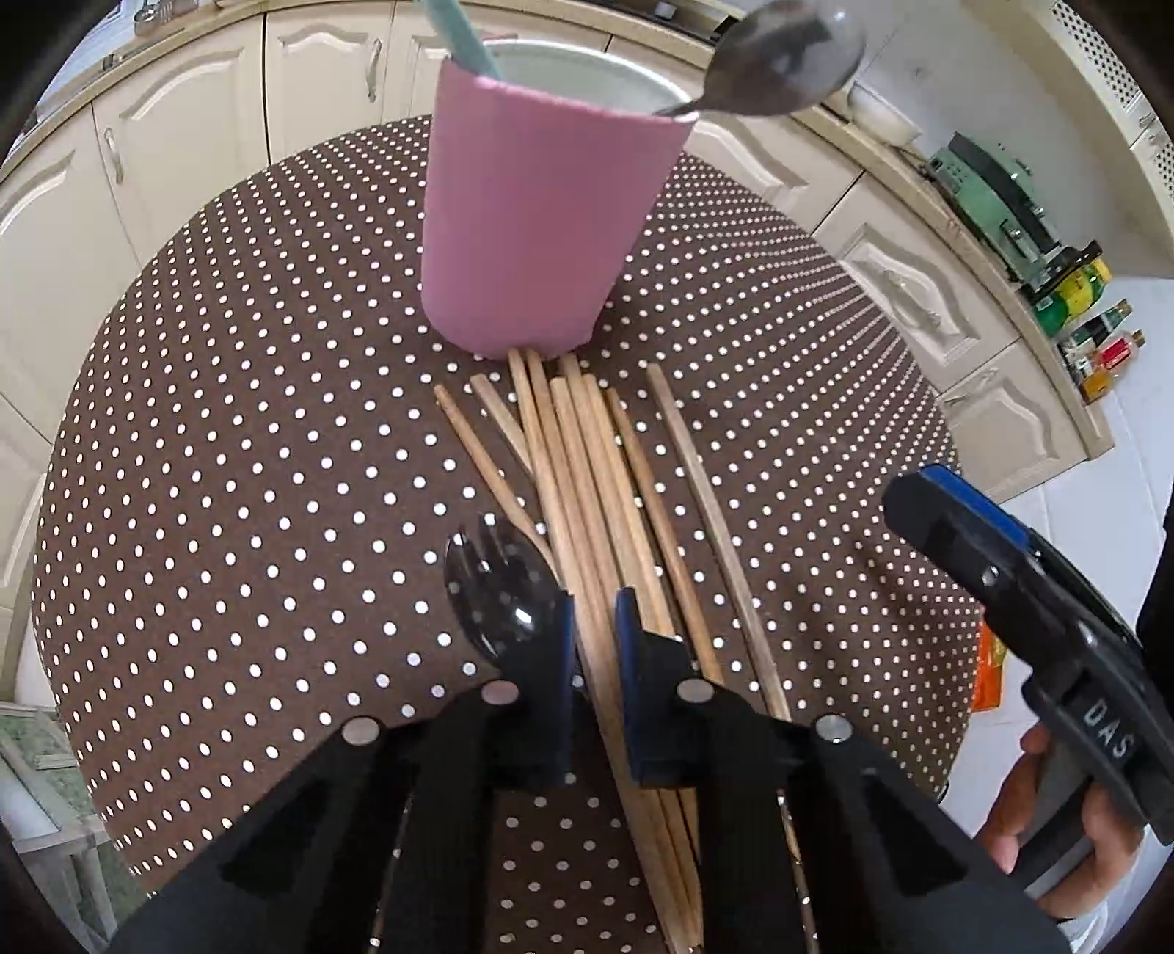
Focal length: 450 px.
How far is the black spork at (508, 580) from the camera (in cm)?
13.7
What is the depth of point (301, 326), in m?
0.145
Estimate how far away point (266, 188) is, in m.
0.166
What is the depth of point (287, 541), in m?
0.118
